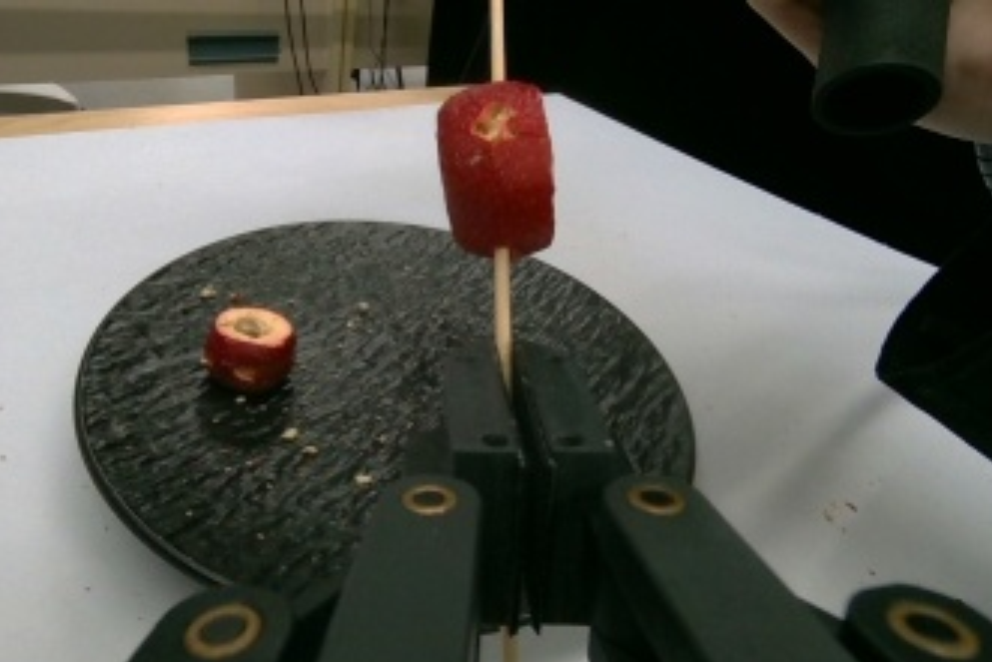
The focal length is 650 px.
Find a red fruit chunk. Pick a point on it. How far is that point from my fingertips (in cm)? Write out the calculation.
Where the fingertips would meet: at (493, 402), depth ≈ 11.4 cm
Red fruit chunk: at (250, 345), depth ≈ 21.2 cm
Ahead = object depth - fingertip depth = 21.2 - 11.4 = 9.8 cm
Right of the fingertips ≈ -7.1 cm
Down from the fingertips ≈ -1.2 cm
Total distance = sqrt(ahead^2 + right^2 + down^2) = sqrt(9.8^2 + (-7.1)^2 + (-1.2)^2) = 12.2 cm
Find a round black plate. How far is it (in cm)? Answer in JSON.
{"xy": [244, 501], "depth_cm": 18.2}
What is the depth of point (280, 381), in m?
0.225
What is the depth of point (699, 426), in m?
0.263
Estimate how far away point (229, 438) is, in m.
0.204
